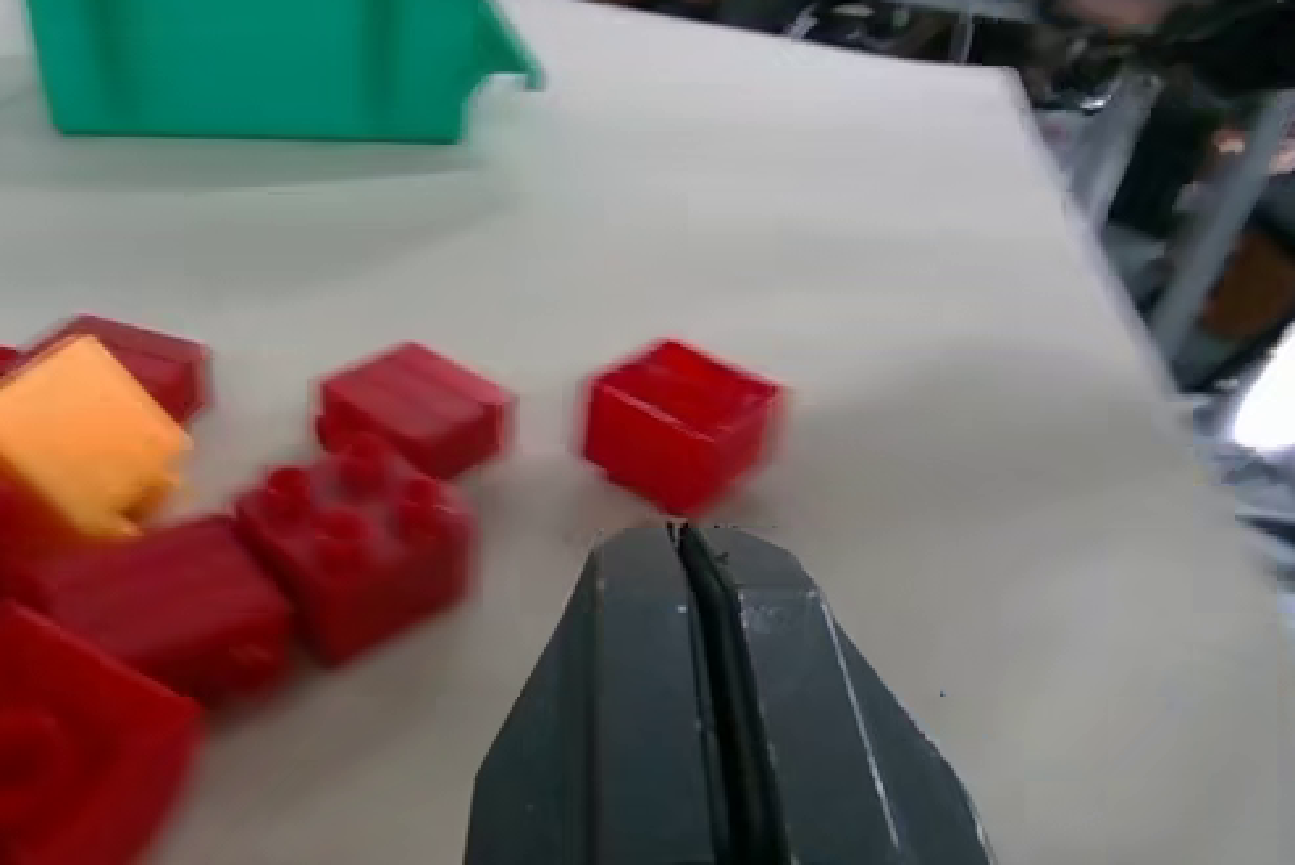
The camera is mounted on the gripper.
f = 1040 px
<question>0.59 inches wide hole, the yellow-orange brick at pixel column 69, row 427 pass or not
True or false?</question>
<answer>False</answer>
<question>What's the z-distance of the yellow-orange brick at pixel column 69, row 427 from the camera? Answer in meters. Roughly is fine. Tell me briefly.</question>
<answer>The camera is separated from the yellow-orange brick at pixel column 69, row 427 by 0.18 meters.</answer>
